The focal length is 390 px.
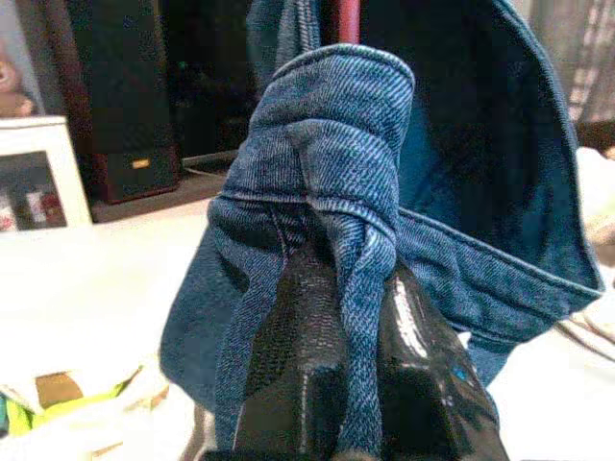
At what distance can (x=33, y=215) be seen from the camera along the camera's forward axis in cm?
106.6

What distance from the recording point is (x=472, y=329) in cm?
12.0

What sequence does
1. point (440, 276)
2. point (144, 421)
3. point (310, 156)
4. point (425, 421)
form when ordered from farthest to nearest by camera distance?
point (144, 421), point (440, 276), point (310, 156), point (425, 421)

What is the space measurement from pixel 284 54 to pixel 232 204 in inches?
1.68

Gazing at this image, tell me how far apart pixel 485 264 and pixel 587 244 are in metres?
0.05

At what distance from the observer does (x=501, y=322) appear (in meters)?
0.12

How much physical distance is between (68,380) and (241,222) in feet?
0.87

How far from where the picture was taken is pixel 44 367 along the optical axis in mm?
298

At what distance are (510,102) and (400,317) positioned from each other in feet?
0.32

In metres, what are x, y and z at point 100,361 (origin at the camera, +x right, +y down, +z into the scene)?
(-0.164, 0.102, 0.306)

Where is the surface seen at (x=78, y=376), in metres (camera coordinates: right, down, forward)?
(-0.173, 0.108, 0.293)

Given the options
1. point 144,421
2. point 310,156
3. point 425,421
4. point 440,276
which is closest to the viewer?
point 425,421

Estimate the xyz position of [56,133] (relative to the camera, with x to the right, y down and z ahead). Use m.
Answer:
(-0.662, -0.254, 1.021)

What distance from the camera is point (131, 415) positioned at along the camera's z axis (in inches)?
10.54

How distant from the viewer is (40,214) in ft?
3.53

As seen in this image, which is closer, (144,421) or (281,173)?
(281,173)

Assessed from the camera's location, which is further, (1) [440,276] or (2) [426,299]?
(1) [440,276]

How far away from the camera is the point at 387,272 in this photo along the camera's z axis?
70 millimetres

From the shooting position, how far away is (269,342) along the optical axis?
2.42 inches

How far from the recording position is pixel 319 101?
0.08m

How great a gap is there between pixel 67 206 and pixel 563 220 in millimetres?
1206

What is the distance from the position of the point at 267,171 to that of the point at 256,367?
0.167ft
